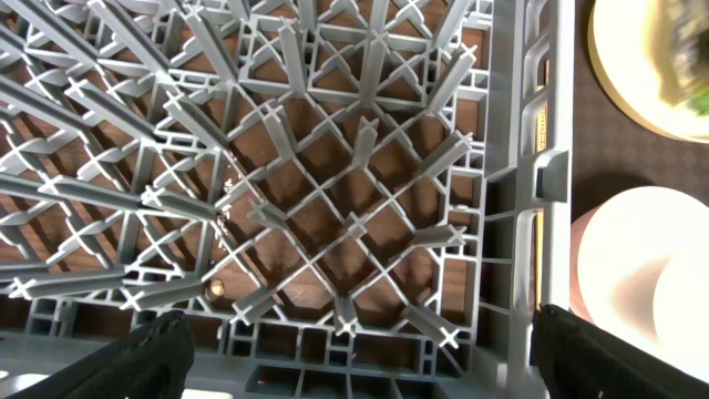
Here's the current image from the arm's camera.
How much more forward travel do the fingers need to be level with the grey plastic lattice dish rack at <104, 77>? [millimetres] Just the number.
209
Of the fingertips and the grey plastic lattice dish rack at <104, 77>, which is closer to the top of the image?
the grey plastic lattice dish rack at <104, 77>
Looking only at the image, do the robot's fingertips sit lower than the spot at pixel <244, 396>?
no
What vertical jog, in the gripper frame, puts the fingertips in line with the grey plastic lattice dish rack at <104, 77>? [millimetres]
up: 38
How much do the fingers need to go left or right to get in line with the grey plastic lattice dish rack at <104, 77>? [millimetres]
left: 189
